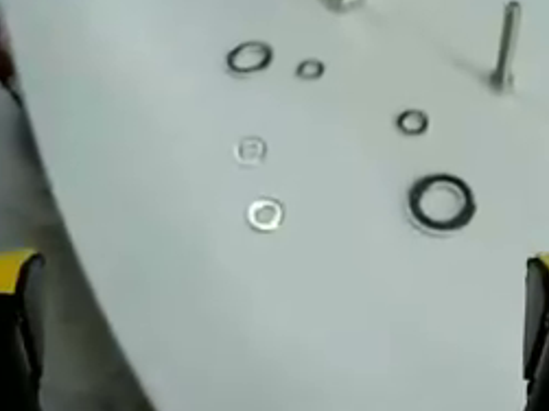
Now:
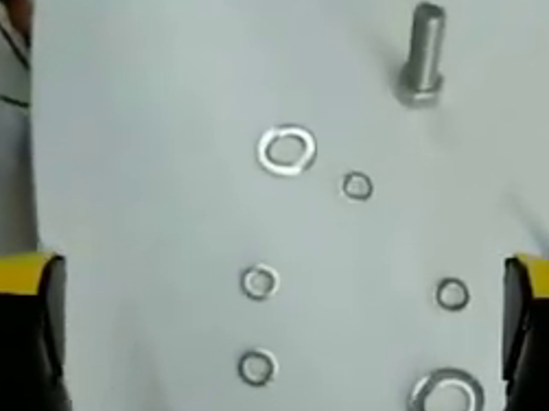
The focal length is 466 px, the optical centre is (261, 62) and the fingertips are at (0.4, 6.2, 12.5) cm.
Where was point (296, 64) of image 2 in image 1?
[241, 3]
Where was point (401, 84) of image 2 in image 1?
out of view
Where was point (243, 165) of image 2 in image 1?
[214, 75]
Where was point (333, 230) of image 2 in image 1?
[300, 103]
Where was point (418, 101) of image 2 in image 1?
[347, 5]
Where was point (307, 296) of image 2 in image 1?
[291, 154]
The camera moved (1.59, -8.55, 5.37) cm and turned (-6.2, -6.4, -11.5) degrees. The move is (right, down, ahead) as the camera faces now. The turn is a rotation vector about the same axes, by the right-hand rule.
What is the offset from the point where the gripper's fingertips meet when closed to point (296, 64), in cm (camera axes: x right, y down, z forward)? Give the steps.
In image 1: (241, 3)
Lens distortion: small
Corrected for the turn = (241, 3) rotated by (6.2, 6.4, 11.5) degrees = (311, -47)
Disparity in y = -47 - 64 = -111 px
Pixels from centre = -47 - 62 = -109 px
Depth = (focal length * move down - pixels from centre * move ahead) / disparity = (466 * (-8.55) - (-109) * 5.37) / (-111) = (-3984.3 - (-585.33)) / (-111) = -3398.97 / (-111) = 30.6 cm
Right of the camera = (x - centre x) * depth / focal length = (296 - 261) * 30.6 / 466 = 2.3 cm
Down from the camera = (y - centre y) * depth / focal length = (64 - 62) * 30.6 / 466 = 0.1 cm
From the fingertips = (right, down, depth) - fingertips = (2.3, 0.1, 30.6) - (0.4, 6.2, 12.5) = (1.9, -6.1, 18.1) cm
Would the fingertips close on that exact spot? no
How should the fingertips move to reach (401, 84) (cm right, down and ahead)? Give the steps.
In image 1: out of view, so can't triangulate
Depth by eye ~ 27.6 cm
Right of the camera ~ 8.5 cm
Down from the camera ~ 1.3 cm
From the fingertips = (right, down, depth) - fingertips = (8.5, 1.3, 27.6) - (0.4, 6.2, 12.5) = (8.1, -4.9, 15.1) cm
Would the fingertips close on that exact spot? no
